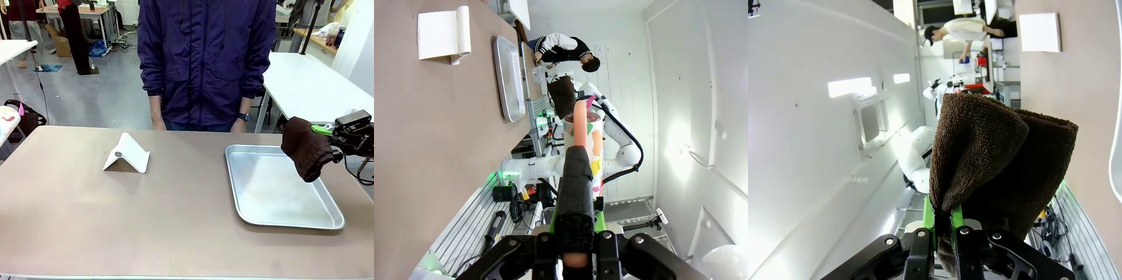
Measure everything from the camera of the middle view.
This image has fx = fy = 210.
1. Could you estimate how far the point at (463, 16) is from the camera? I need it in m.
Around 0.34 metres.
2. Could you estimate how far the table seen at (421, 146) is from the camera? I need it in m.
Around 0.33 metres.
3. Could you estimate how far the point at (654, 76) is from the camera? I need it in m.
Around 3.57 metres.
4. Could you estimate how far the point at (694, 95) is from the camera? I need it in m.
Around 2.33 metres.
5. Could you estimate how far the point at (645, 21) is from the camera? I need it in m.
Around 3.35 metres.
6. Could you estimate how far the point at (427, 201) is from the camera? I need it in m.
Around 0.33 metres.
